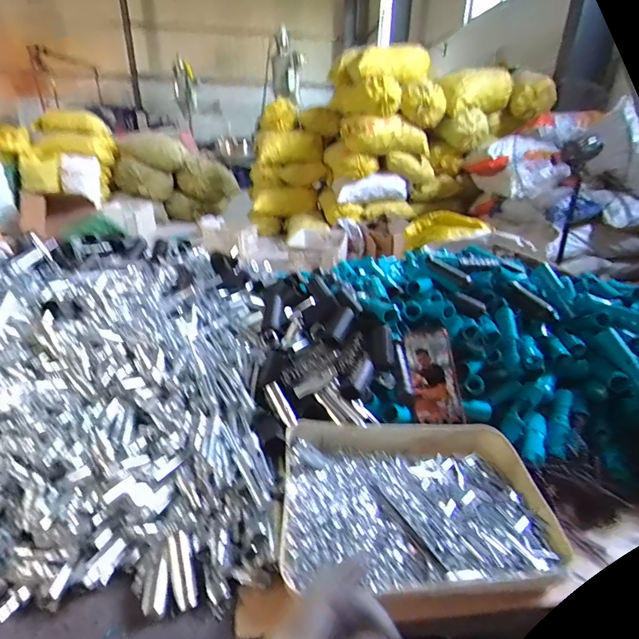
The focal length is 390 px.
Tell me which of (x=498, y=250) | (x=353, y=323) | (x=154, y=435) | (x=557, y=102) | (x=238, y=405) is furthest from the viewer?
(x=557, y=102)

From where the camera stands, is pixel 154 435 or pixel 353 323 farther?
pixel 353 323

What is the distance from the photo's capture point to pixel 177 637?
40.1cm

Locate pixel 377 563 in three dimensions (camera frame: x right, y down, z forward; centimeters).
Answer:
(6.2, 26.1, 42.0)

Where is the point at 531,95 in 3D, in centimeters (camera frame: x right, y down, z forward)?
(122.6, -129.7, 226.3)

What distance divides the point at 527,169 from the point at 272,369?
88.05 inches

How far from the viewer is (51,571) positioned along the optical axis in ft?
1.404

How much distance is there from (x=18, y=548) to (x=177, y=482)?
0.178 metres

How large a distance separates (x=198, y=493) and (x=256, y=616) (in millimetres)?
147

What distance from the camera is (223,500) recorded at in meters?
0.484

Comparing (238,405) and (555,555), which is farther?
(238,405)

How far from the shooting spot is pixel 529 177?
2243 millimetres

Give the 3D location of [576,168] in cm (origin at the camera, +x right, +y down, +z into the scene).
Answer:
(116.3, -68.6, 177.4)

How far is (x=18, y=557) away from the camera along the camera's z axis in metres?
0.438

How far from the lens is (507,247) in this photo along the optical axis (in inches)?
60.22

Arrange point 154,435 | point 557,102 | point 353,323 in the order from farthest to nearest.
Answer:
point 557,102 > point 353,323 > point 154,435

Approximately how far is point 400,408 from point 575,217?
2.233m

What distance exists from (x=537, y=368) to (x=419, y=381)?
20.9 cm

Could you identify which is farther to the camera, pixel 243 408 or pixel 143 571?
pixel 243 408

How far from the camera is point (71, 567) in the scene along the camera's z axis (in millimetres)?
440

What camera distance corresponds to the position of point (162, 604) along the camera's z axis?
1.341 ft

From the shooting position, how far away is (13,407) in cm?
49.8

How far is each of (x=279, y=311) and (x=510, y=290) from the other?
438 millimetres
